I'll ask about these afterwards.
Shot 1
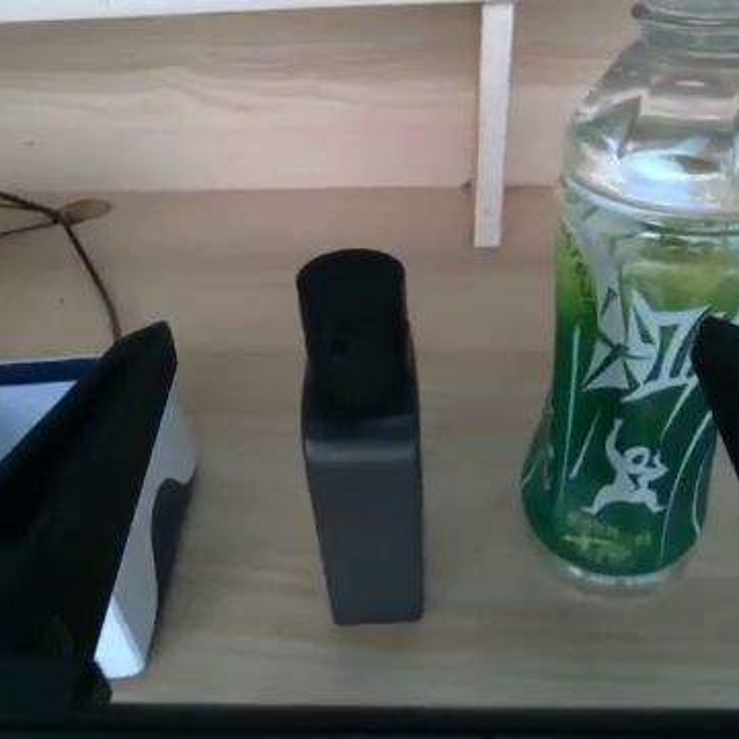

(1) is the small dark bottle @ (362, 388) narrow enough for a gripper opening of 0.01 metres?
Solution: no
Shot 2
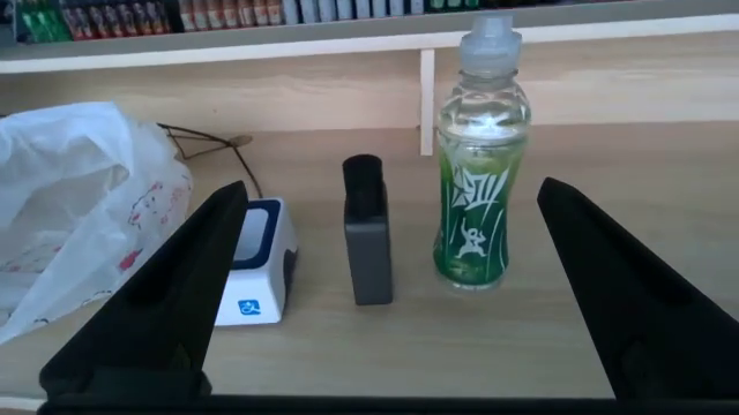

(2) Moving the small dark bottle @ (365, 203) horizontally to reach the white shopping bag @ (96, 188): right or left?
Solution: left
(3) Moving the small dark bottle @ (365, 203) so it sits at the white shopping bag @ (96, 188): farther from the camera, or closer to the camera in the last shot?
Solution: farther
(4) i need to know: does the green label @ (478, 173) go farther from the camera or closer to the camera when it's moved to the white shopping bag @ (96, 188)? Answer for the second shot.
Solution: farther
